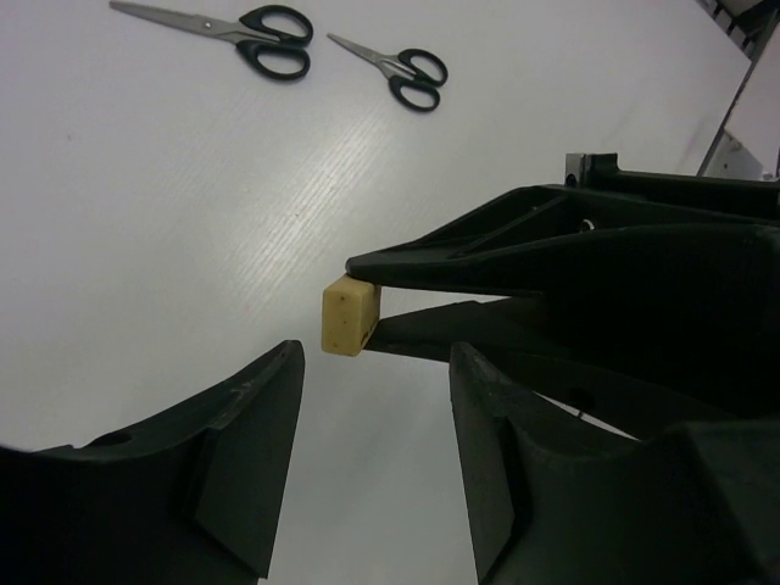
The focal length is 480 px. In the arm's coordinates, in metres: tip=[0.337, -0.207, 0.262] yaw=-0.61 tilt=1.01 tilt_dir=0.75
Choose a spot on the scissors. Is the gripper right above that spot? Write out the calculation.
Scissors: at (256, 39)
Spot straight below the gripper: (366, 350)
Error right in the picture ≈ -0.032 m
Error up in the picture ≈ 0.257 m
Picture right, in the arm's axes = (cos(yaw), sin(yaw)) = (cos(-0.61), sin(-0.61)) = (0.820, -0.573)
Picture up, in the arm's axes = (-sin(yaw), cos(yaw)) = (0.573, 0.820)
Move = error right × picture right + error up × picture up = -0.032 × (0.820, -0.573) + 0.257 × (0.573, 0.820) = (0.121, 0.229) m
Goal = tip + move = (0.337, -0.207) + (0.121, 0.229) = (0.458, 0.022) m
Length of the move = √(0.121² + 0.229²) = 0.259 m
Lined up (within 0.02 m)? 0.259 ≥ 0.02, so no
